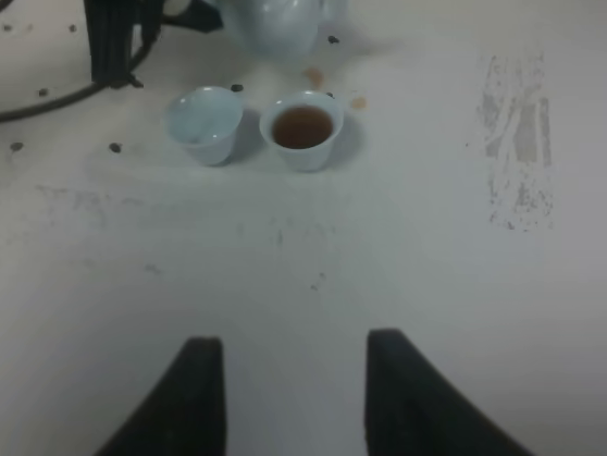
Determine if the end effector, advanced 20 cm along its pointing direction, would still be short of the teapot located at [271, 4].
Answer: Yes.
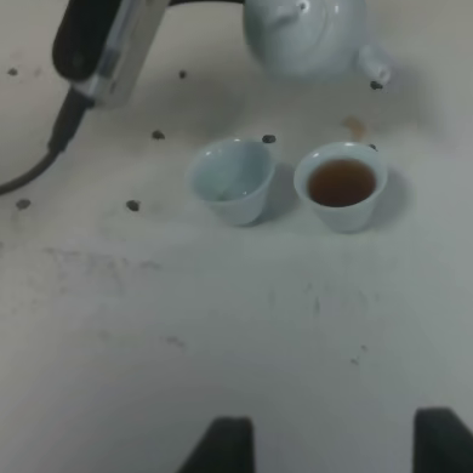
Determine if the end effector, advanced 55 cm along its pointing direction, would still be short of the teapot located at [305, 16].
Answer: No.
